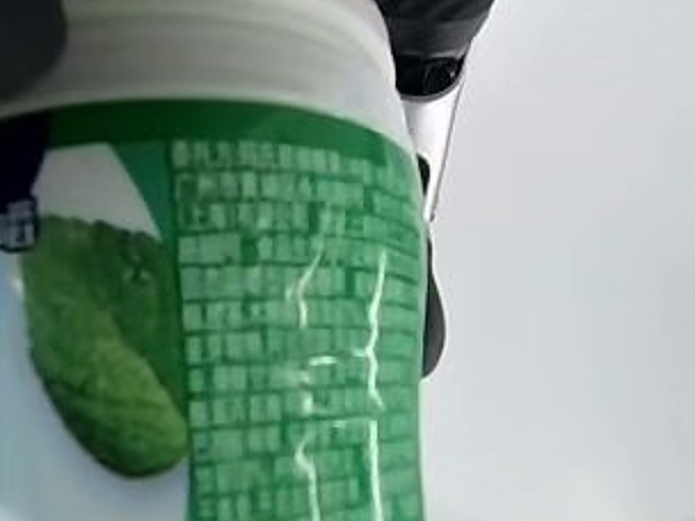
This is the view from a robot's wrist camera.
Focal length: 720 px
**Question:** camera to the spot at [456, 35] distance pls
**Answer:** About 99 mm from the camera.

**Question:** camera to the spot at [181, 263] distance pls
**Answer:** About 64 mm from the camera.

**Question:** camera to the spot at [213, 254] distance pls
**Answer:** About 65 mm from the camera.

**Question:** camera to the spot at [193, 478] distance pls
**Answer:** About 63 mm from the camera.

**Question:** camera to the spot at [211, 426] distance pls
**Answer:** About 64 mm from the camera.

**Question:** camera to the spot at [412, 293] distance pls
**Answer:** About 83 mm from the camera.

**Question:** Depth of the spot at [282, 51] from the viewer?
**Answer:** Approximately 70 mm.

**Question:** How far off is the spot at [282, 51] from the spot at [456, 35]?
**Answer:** Roughly 37 mm.

